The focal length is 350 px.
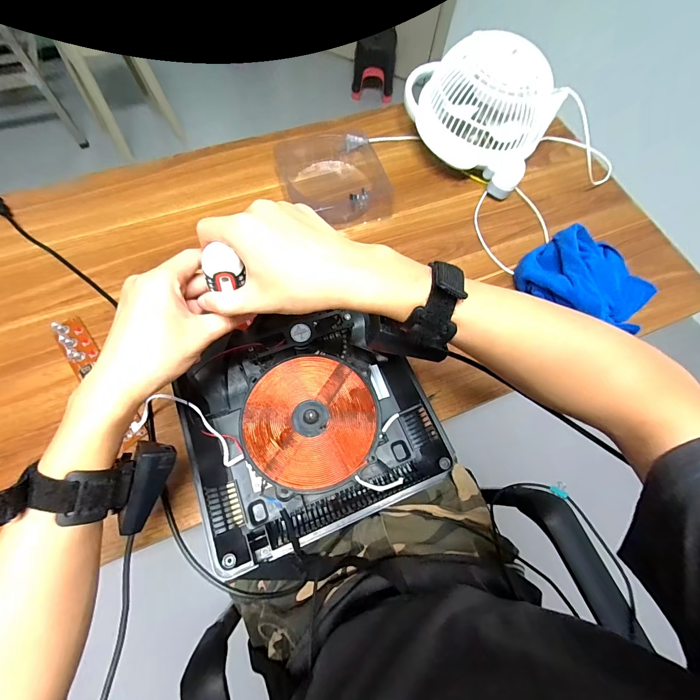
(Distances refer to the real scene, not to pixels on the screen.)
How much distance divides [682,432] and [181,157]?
75.7cm

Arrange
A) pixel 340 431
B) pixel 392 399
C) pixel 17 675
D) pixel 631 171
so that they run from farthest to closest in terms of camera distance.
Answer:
pixel 631 171, pixel 392 399, pixel 340 431, pixel 17 675

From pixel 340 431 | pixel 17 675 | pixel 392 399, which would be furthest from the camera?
pixel 392 399

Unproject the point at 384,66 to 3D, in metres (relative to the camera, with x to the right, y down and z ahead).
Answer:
(0.181, -1.508, 1.887)

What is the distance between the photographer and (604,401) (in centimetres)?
24.4

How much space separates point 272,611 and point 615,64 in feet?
2.97

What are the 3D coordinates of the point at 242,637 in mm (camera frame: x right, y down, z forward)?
(-164, 440, 543)

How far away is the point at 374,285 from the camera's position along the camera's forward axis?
0.841ft

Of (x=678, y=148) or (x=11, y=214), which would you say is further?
(x=11, y=214)

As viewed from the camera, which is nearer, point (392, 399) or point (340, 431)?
point (340, 431)

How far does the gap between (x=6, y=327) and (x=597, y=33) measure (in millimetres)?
952

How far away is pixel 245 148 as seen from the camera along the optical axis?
0.65m

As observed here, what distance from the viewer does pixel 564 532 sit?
50.9cm

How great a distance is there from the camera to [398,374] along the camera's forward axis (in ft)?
1.52

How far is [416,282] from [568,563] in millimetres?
485

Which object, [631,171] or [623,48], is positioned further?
[631,171]

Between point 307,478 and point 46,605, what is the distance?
21.7 centimetres

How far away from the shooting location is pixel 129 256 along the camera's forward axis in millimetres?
561

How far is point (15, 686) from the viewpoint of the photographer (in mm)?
217

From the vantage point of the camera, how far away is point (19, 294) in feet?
1.70

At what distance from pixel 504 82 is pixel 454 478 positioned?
643 mm

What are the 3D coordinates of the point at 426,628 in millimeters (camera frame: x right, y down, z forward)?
(76, 274, 350)

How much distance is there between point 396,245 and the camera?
59.3 centimetres
